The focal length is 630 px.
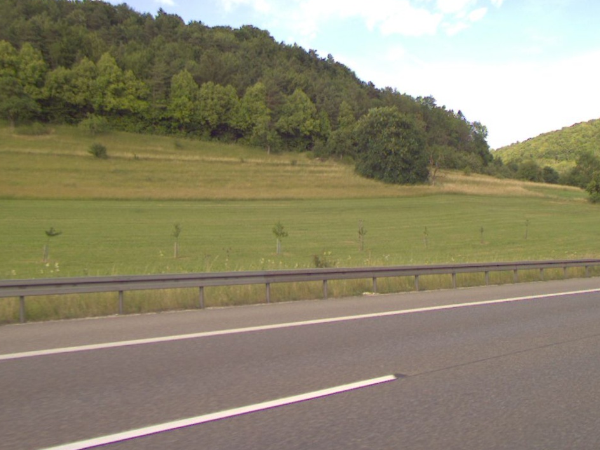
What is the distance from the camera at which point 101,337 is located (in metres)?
9.21

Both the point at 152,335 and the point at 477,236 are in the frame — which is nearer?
the point at 152,335

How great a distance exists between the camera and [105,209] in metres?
74.7

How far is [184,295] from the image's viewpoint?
14.9 meters

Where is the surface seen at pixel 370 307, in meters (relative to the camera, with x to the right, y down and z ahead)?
(1.49, 1.69, 13.45)

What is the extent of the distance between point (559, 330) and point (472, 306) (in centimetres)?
336

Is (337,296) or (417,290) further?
(417,290)

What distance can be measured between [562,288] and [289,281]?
26.3 ft

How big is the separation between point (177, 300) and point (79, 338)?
578 centimetres

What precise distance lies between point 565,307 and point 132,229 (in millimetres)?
52035

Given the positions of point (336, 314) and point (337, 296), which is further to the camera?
point (337, 296)

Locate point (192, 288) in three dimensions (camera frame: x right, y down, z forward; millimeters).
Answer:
(-2723, 1538, 15841)

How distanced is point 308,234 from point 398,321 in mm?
57633

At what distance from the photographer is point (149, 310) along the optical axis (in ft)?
41.8

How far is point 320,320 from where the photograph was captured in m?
11.4

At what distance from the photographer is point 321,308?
13.3 metres

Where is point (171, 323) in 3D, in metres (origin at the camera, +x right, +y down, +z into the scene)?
(-2.21, 1.63, 10.70)

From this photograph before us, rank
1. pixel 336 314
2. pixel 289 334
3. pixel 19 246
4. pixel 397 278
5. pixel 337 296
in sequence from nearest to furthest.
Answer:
pixel 289 334 < pixel 336 314 < pixel 337 296 < pixel 397 278 < pixel 19 246

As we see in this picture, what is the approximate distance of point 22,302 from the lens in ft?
37.8

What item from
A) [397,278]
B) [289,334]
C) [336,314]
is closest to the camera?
[289,334]

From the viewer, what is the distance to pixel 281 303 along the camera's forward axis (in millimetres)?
14194

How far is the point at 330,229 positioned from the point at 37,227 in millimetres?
33479

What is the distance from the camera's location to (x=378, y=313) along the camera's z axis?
1234 cm
